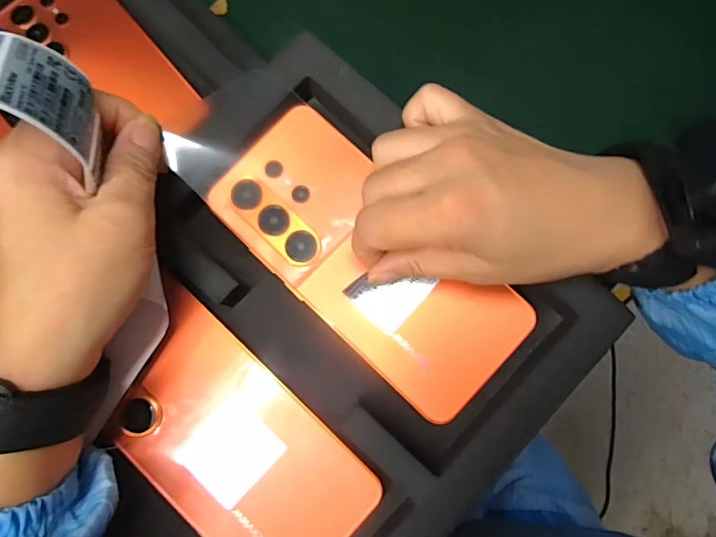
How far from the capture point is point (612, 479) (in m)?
0.665

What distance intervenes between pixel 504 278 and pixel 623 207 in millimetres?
55

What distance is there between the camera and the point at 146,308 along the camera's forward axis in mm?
219

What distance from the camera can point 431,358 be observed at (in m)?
0.236

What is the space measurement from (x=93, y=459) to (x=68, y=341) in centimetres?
8.0

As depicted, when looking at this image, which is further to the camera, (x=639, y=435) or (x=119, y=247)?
(x=639, y=435)

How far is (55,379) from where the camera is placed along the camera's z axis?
172 millimetres

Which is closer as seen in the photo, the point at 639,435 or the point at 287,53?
the point at 287,53

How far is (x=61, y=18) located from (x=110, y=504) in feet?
1.098

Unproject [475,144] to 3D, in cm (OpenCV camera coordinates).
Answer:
(4.8, -5.0, 18.8)

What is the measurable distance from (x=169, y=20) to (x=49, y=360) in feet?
0.839

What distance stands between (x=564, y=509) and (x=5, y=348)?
1.394 feet

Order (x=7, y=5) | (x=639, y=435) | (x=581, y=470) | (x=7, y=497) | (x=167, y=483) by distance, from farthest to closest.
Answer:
(x=581, y=470) → (x=639, y=435) → (x=7, y=5) → (x=167, y=483) → (x=7, y=497)

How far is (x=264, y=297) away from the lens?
0.820ft

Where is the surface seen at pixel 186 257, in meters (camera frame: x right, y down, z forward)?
(-0.084, -0.005, 0.232)

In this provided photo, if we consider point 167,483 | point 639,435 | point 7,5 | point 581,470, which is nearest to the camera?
point 167,483

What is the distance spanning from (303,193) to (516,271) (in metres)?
0.115

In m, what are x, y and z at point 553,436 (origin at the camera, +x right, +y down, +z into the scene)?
(0.442, 0.378, 1.046)

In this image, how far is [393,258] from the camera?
0.722ft

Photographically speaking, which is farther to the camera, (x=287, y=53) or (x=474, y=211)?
(x=287, y=53)

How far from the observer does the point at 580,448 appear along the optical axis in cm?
99.6

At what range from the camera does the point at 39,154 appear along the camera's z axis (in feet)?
0.559

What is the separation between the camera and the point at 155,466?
0.760ft
